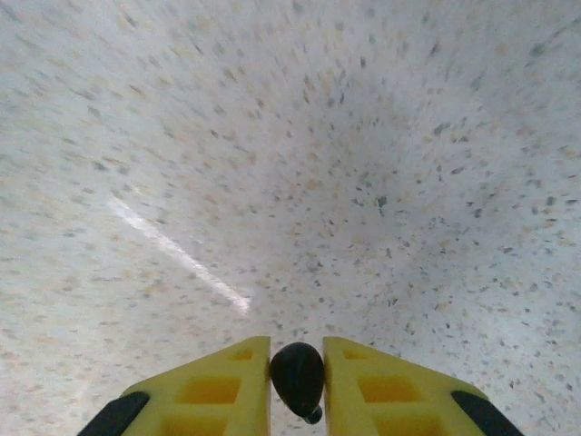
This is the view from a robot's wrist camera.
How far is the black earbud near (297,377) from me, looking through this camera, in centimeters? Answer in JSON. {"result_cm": 8.4}
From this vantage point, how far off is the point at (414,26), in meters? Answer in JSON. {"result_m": 0.114}
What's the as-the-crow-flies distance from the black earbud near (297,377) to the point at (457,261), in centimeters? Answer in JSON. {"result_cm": 8.4}
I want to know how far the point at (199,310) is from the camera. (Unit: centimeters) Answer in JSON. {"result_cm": 15.5}
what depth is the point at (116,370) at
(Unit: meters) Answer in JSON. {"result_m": 0.170}
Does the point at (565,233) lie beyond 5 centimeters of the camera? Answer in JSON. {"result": true}
